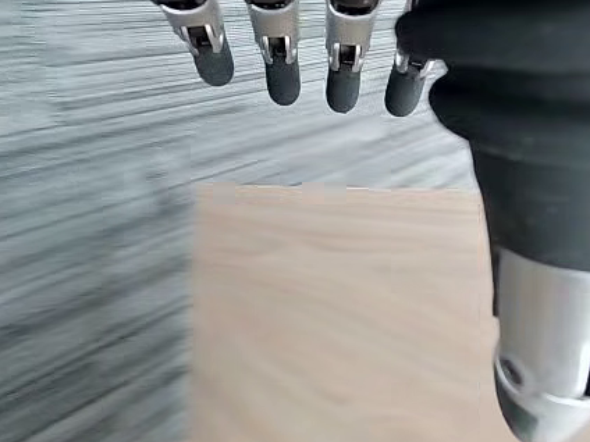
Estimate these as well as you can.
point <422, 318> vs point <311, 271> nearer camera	Point <422, 318>.
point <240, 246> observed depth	55.4 cm.
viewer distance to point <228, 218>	57.8 cm.
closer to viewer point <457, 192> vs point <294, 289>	Point <457, 192>.
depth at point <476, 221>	28.7 cm.
